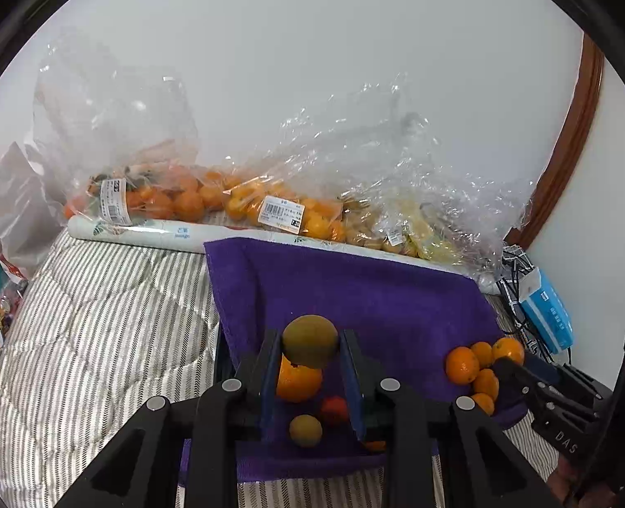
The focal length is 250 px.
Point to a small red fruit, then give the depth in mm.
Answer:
(333, 411), 156 mm

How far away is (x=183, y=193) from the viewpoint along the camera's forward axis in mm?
288

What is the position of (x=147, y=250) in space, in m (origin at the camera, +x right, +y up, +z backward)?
(-0.191, 0.008, -0.249)

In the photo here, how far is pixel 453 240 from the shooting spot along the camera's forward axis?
333mm

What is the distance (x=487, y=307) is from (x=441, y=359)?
118 millimetres

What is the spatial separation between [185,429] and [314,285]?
212mm

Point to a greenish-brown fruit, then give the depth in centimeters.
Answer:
(311, 341), 10.9 centimeters

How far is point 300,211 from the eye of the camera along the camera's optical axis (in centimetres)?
31.0

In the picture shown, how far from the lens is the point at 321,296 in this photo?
26.0 cm

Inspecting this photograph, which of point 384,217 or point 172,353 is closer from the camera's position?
point 172,353

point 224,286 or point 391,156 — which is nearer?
point 224,286

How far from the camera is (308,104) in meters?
0.275

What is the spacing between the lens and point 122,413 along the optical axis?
122mm

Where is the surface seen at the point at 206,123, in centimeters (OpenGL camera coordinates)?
(-14.9, 18.9, -30.5)

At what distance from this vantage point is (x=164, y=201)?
267mm

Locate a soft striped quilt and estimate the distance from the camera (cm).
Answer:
(108, 308), 18.1 cm

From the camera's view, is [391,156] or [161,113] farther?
[391,156]

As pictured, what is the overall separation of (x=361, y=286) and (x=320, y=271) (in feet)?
0.172

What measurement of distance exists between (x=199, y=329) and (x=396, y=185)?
0.311 meters

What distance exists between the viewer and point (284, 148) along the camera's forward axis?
301 mm
